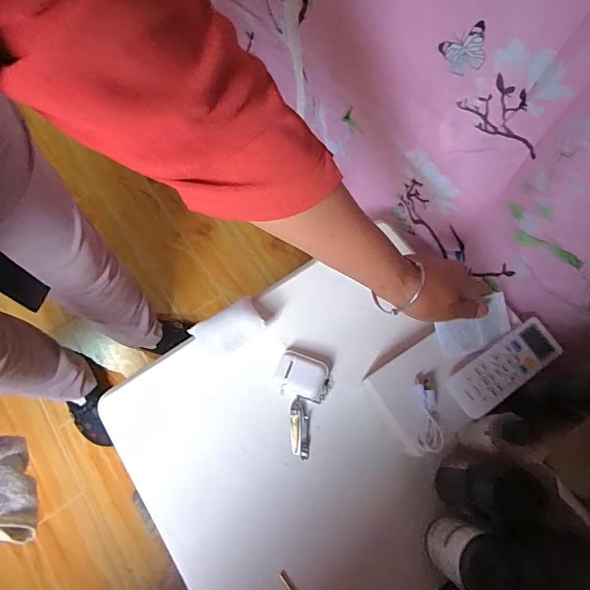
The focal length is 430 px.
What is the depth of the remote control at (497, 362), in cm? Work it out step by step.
Opposite edges: (458, 403), (548, 331)
Real size across the view ≈ 12.0 cm
Apparent size = √((548 − 458)² + (403 − 331)²) = 115 px
Distance from the camera = focal length × real size ÷ apparent size = 430 × 12.0 ÷ 115 = 44.9 cm
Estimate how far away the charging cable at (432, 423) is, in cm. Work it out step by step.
Opposite edges: (428, 371), (431, 453)
Real size across the view ≈ 8.4 cm
Apparent size = √((431 − 428)² + (453 − 371)²) = 82 px
Distance from the camera = focal length × real size ÷ apparent size = 430 × 8.4 ÷ 82 = 44.0 cm
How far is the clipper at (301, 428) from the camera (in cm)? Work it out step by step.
Opposite edges: (299, 397), (300, 459)
Real size across the view ≈ 7.2 cm
Apparent size = √((300 − 299)² + (459 − 397)²) = 62 px
Distance from the camera = focal length × real size ÷ apparent size = 430 × 7.2 ÷ 62 = 49.9 cm
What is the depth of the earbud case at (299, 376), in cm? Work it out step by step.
Opposite edges: (276, 369), (328, 386)
Real size across the view ≈ 6.5 cm
Apparent size = √((328 − 276)² + (386 − 369)²) = 55 px
Distance from the camera = focal length × real size ÷ apparent size = 430 × 6.5 ÷ 55 = 50.8 cm
